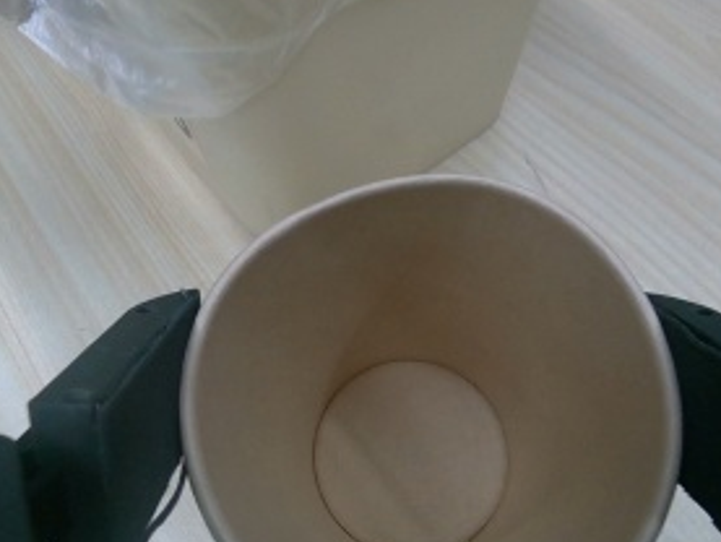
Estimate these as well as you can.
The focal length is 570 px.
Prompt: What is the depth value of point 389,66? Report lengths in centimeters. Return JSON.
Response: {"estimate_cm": 17.9}

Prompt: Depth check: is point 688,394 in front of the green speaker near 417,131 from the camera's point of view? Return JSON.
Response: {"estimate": null}

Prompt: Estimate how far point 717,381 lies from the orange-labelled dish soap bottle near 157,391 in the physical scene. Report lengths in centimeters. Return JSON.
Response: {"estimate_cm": null}

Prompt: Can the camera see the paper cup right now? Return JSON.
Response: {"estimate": true}

